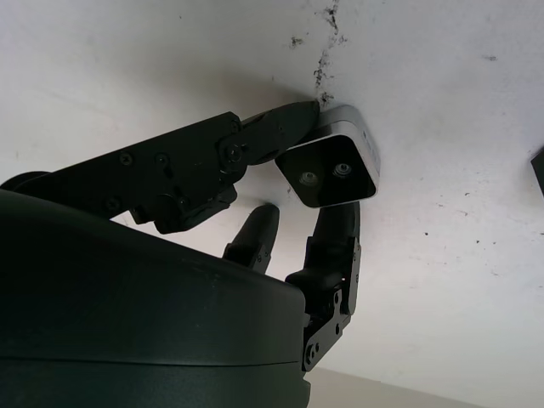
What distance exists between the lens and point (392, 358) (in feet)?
1.540

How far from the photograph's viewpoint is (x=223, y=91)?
0.563 ft

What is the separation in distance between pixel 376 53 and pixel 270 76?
0.049 meters

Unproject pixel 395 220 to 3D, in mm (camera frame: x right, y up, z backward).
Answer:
(78, -11, -224)

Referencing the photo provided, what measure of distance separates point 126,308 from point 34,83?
0.207 m

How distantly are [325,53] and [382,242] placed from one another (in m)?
0.151

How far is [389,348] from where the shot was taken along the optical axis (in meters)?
0.440

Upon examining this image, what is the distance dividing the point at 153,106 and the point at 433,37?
14.6cm

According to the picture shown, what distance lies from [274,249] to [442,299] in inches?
6.25

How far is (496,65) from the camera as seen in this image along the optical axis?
13.1cm

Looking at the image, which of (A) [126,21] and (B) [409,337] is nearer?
(A) [126,21]

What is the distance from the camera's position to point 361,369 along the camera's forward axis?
54.4cm

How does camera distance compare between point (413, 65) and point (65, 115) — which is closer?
point (413, 65)

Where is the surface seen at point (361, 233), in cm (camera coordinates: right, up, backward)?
(6.1, -2.1, -24.5)

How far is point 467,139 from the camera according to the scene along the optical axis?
16.2 centimetres

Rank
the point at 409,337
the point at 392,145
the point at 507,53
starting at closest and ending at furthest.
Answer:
the point at 507,53, the point at 392,145, the point at 409,337

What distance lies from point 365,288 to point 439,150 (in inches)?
7.02

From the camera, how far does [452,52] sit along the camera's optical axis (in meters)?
0.131

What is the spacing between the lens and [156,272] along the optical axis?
0.061 metres

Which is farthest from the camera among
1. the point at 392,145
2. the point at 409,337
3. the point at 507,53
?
the point at 409,337

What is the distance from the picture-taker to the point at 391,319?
359 mm

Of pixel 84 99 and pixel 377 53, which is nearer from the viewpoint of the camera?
pixel 377 53

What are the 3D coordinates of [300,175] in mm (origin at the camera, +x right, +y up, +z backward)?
(11, 15, -177)
